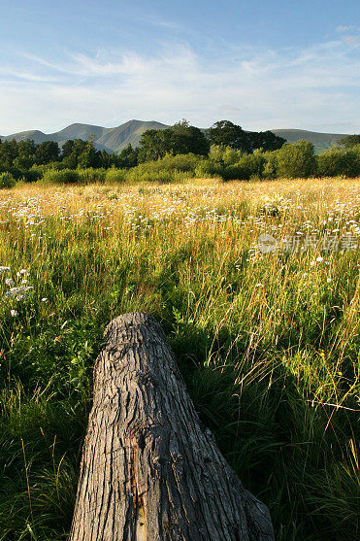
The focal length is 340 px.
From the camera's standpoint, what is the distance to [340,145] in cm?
7310

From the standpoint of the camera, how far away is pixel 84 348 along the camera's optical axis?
279 centimetres

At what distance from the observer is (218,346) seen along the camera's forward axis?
131 inches

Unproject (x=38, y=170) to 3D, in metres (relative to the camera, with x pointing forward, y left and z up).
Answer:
(34.05, 15.23, 10.78)

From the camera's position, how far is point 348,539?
6.26 feet

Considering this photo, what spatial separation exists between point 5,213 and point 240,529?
852 centimetres

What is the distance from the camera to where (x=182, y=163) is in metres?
37.7

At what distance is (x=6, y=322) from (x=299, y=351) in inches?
111

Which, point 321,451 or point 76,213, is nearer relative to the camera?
point 321,451

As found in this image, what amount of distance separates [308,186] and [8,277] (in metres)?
15.0

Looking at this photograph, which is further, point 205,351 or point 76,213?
point 76,213

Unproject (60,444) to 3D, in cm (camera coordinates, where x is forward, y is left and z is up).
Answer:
(226, 79, -113)

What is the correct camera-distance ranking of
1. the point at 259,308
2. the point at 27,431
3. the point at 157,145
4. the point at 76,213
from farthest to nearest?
the point at 157,145 → the point at 76,213 → the point at 259,308 → the point at 27,431

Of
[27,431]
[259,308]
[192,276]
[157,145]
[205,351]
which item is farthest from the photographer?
[157,145]

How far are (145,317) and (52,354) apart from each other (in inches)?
34.0

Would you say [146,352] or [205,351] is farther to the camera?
[205,351]

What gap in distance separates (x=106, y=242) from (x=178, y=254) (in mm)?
1452

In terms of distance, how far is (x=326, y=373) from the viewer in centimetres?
290

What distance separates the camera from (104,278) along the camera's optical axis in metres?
4.53

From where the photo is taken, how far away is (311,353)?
3225mm

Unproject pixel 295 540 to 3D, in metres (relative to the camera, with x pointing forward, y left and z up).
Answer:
(1.91, -0.58, -1.38)

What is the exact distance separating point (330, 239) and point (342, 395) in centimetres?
429

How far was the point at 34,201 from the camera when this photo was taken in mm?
9647
